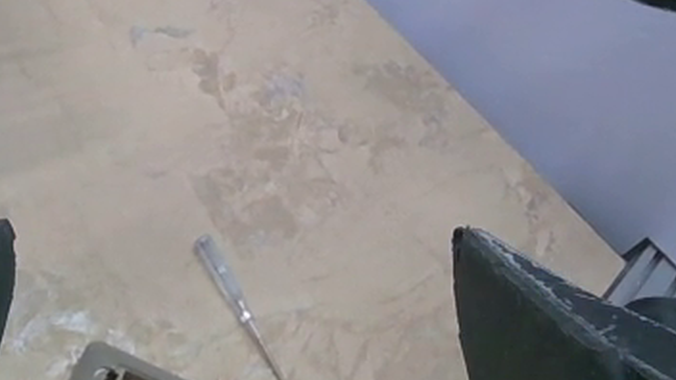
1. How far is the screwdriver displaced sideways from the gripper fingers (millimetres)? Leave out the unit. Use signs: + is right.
-39
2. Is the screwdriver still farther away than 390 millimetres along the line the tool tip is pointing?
no
